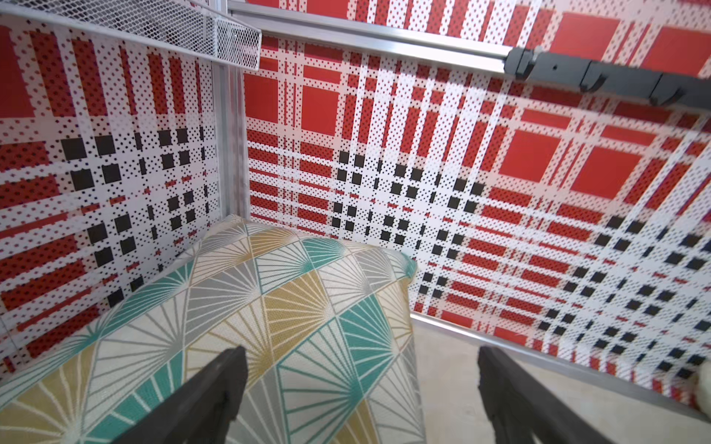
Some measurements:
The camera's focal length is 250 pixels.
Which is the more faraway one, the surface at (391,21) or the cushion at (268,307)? surface at (391,21)
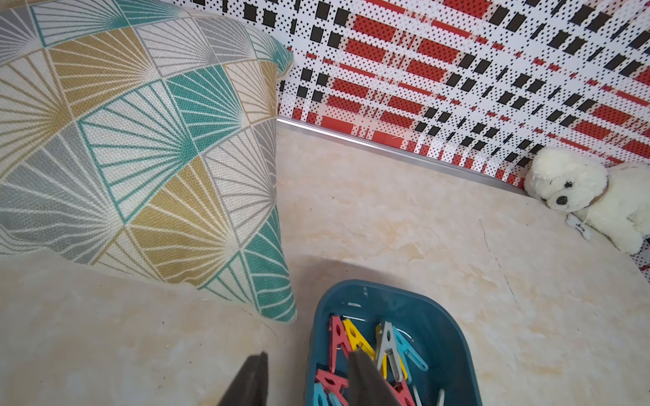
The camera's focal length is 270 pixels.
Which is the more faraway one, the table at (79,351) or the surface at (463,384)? surface at (463,384)
